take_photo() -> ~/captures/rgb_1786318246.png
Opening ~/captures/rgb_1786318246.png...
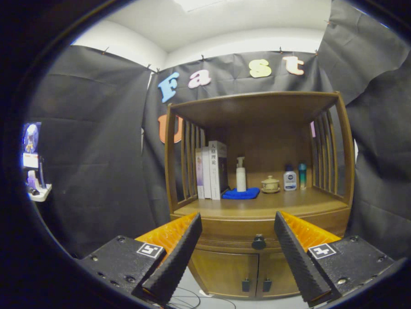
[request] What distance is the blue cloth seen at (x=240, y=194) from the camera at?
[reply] About 0.56m
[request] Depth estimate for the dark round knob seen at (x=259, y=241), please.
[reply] About 0.29m
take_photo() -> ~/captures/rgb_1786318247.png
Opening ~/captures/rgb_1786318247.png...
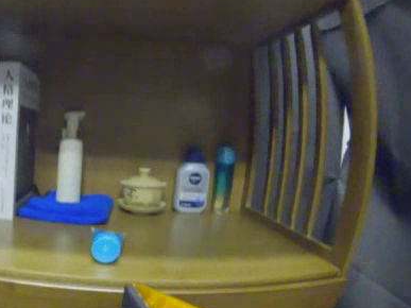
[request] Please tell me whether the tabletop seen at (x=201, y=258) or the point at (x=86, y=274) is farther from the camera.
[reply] The tabletop seen at (x=201, y=258)
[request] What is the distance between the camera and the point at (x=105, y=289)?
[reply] About 0.30m
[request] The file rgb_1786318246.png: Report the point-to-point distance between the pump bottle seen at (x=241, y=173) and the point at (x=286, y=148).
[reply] About 0.25m
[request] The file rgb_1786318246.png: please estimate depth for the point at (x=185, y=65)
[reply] About 1.32m
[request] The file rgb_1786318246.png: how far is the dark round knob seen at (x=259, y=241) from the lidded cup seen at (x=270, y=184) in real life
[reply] About 0.34m
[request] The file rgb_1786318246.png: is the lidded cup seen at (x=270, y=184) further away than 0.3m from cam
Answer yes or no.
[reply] Yes
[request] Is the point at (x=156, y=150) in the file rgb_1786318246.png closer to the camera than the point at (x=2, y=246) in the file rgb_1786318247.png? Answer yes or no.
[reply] No
